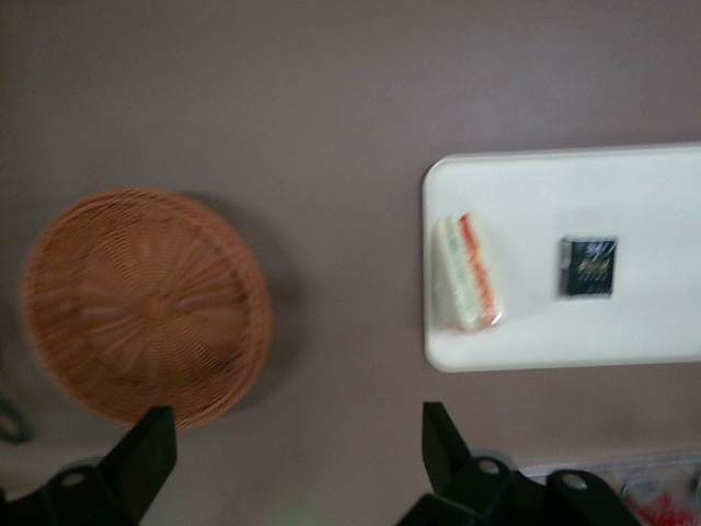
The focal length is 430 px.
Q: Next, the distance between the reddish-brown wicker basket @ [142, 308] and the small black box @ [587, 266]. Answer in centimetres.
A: 54.4 centimetres.
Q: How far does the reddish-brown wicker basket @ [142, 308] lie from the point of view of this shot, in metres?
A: 0.530 metres.
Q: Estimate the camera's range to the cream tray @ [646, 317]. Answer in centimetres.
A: 53.4 centimetres.
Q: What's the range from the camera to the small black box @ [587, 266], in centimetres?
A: 49.9 centimetres.
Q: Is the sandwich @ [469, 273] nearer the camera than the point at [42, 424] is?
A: Yep.
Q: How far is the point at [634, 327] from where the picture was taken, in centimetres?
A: 53.7 centimetres.
